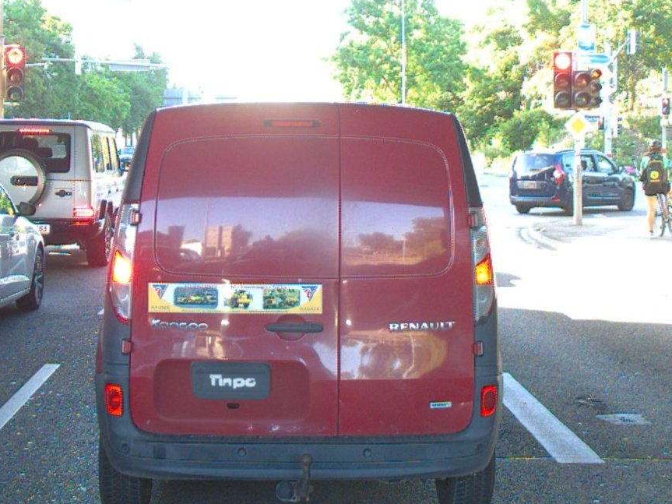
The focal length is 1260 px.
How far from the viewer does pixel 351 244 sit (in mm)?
5047

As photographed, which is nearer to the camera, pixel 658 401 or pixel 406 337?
pixel 406 337

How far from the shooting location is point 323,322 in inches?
201

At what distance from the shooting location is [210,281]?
507cm

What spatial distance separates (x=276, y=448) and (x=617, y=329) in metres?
7.35

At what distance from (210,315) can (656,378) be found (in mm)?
5015

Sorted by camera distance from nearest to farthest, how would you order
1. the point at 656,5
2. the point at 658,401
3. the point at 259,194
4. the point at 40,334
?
the point at 259,194
the point at 658,401
the point at 40,334
the point at 656,5

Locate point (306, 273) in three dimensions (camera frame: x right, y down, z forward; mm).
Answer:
(-119, 80, 5087)

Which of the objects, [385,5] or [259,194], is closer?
[259,194]

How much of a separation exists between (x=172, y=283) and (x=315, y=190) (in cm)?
68

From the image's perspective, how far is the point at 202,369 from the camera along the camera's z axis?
16.7 ft

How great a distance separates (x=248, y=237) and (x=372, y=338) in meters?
0.63

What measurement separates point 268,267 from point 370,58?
6767 cm

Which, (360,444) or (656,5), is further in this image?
(656,5)

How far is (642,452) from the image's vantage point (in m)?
6.95

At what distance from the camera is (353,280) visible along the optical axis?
16.7 ft

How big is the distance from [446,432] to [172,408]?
1103mm

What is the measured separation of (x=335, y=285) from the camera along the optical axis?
16.6 feet

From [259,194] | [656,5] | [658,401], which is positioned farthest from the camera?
[656,5]

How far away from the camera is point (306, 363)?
509cm

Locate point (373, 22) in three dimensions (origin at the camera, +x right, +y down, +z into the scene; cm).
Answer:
(217, -1270, 7259)

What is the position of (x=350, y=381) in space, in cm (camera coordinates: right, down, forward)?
(6, 49, 509)

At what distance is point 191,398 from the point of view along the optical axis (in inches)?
200
